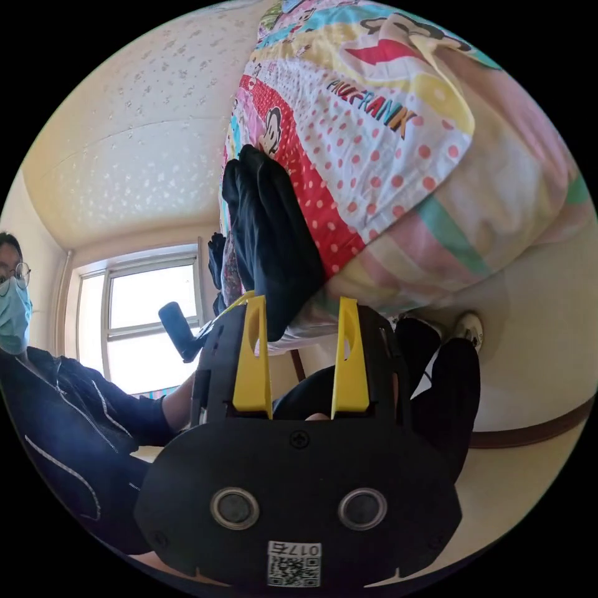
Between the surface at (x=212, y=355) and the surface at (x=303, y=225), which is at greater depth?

I'd go with the surface at (x=303, y=225).

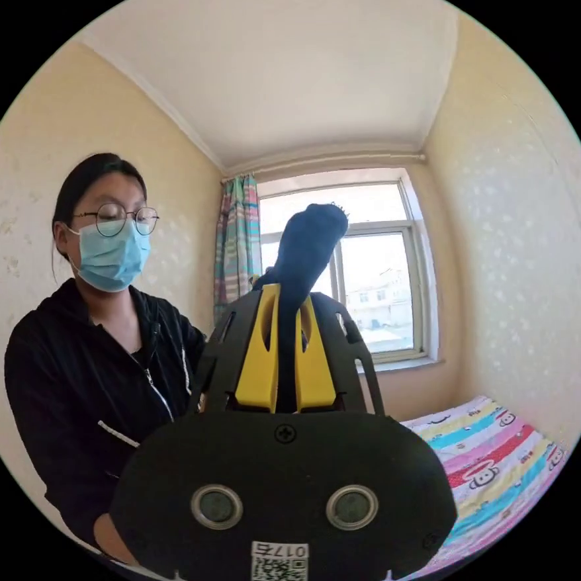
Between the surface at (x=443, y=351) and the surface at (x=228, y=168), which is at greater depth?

I'd go with the surface at (x=228, y=168).

